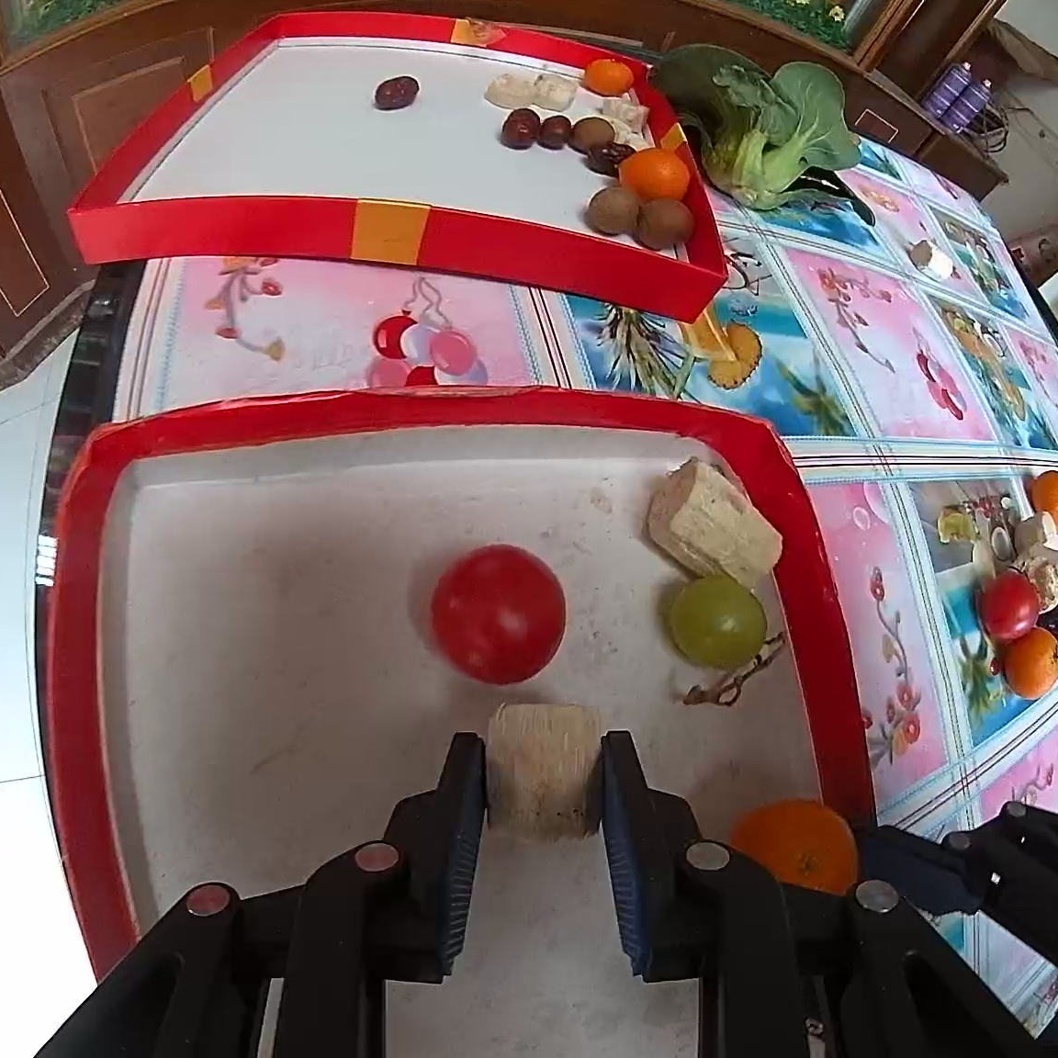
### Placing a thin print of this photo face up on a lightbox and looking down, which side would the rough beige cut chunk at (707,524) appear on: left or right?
right

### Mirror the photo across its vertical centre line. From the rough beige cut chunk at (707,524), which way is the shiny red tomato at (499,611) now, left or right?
right

